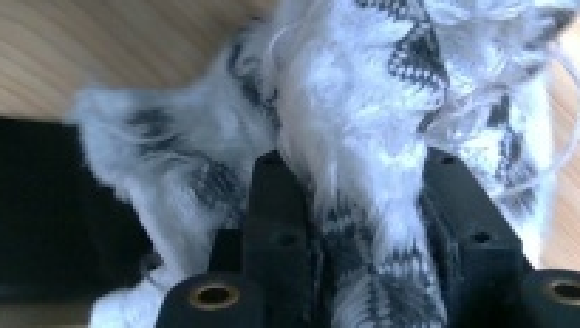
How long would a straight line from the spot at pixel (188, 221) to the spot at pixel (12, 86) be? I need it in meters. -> I get 0.066 meters.
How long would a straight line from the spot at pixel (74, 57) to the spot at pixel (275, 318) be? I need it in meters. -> I get 0.098 meters.
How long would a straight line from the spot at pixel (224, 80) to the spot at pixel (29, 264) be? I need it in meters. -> I get 0.052 meters.
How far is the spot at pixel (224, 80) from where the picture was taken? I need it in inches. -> The depth is 5.0 inches.
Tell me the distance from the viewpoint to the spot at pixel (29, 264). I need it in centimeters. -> About 9.6 centimeters from the camera.
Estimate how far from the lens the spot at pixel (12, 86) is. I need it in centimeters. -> The depth is 13.7 centimeters.
